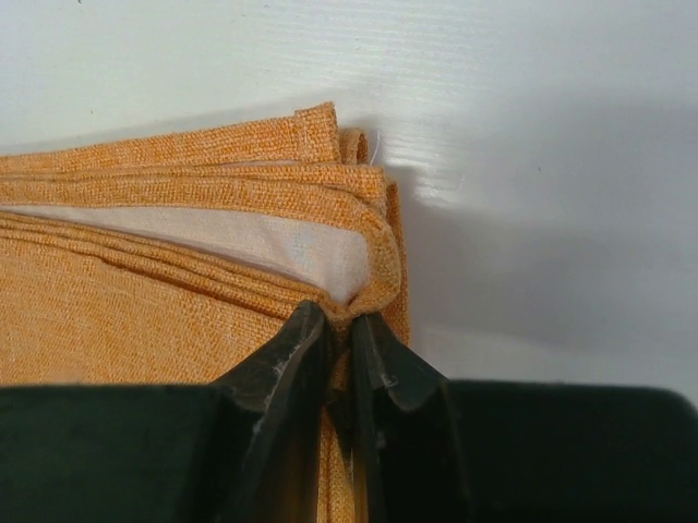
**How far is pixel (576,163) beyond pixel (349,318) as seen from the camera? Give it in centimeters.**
4.6 cm

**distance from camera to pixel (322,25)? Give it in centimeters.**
17.4 cm

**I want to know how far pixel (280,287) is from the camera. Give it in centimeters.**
15.2 cm

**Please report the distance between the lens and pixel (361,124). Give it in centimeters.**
17.9 cm

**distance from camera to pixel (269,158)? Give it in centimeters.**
14.8 cm

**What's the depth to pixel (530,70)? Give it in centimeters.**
16.4 cm

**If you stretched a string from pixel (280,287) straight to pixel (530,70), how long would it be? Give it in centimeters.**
12.6 cm

